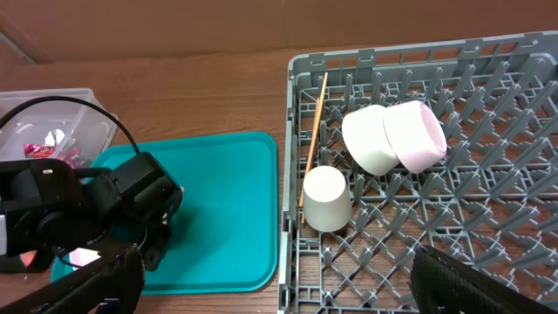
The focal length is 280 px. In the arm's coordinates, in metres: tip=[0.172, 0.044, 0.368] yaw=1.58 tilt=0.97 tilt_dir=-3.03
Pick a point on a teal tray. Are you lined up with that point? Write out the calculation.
Teal tray: pixel (220, 260)
Going straight down, the gripper lands at: (315, 307)
Error right in the image ≈ -0.154 m
Error up in the image ≈ 0.070 m
Image right, in the arm's axes = (cos(yaw), sin(yaw)) = (cos(1.58), sin(1.58)) = (-0.009, 1.000)
Image up, in the arm's axes = (-sin(yaw), cos(yaw)) = (-1.000, -0.009)
Move = error right · image right + error up · image up = -0.154 · (-0.009, 1.000) + 0.070 · (-1.000, -0.009) = (-0.069, -0.155) m
New position = tip + move = (0.172, 0.044) + (-0.069, -0.155) = (0.103, -0.111) m
Distance to move = √((-0.069)² + (-0.155)²) = 0.170 m
Lined up (within 0.02 m)? 0.170 ≥ 0.02, so no
